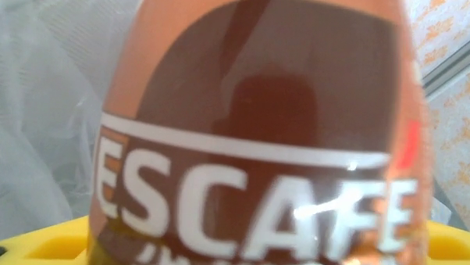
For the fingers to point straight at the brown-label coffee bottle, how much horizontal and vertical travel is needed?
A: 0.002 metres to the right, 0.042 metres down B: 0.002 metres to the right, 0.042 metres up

B

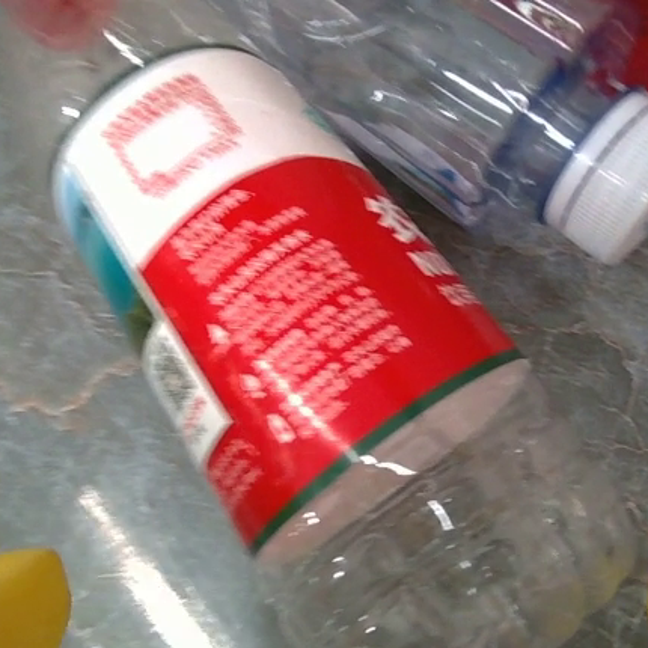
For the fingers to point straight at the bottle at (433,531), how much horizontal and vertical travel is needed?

0.011 metres to the right, 0.008 metres up

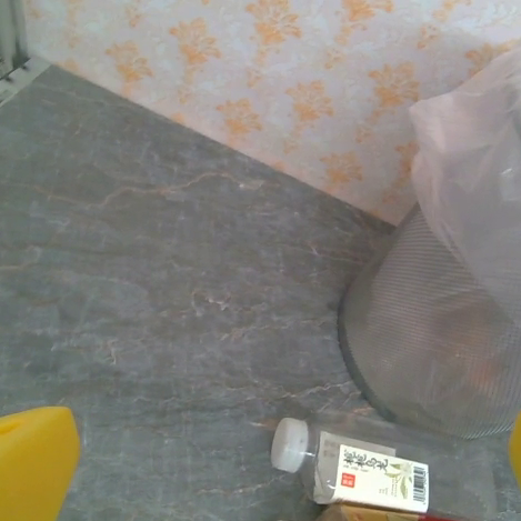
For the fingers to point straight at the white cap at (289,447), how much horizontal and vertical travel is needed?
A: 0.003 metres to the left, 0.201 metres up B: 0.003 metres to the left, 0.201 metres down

B

